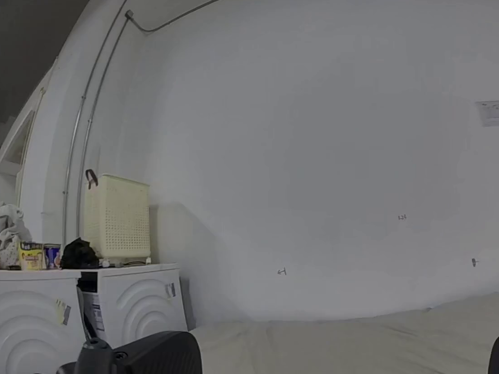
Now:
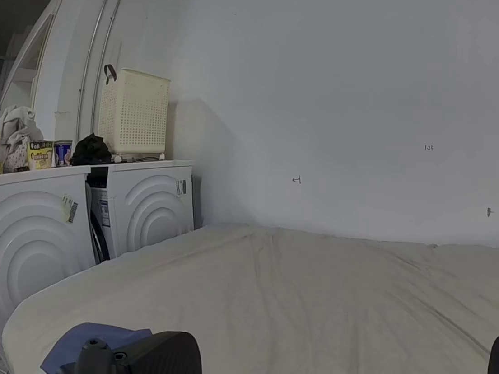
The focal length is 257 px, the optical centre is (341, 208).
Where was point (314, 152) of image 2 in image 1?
[295, 242]
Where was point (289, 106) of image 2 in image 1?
[264, 202]
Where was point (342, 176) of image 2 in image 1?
[325, 261]
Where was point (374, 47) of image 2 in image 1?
[333, 133]
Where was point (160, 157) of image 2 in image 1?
[147, 261]
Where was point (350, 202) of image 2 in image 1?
[337, 284]
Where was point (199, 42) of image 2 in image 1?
[172, 145]
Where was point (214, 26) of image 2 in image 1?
[185, 130]
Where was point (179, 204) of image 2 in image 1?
[170, 307]
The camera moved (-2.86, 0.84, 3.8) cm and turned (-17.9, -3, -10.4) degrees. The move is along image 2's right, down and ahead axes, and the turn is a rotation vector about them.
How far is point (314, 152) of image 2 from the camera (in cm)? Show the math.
In image 1: (295, 242)
Lens distortion: small
Corrected for the turn = (295, 242) rotated by (17.9, 3, 10.4) degrees = (310, 154)
Disparity in x = 310 - 314 = -4 px, too small to triangulate
Estimated depth ≈ 125.2 cm
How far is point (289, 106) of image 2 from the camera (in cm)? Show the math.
In image 1: (264, 202)
Lens distortion: too large to triangulate
Estimated depth ≈ 123.7 cm
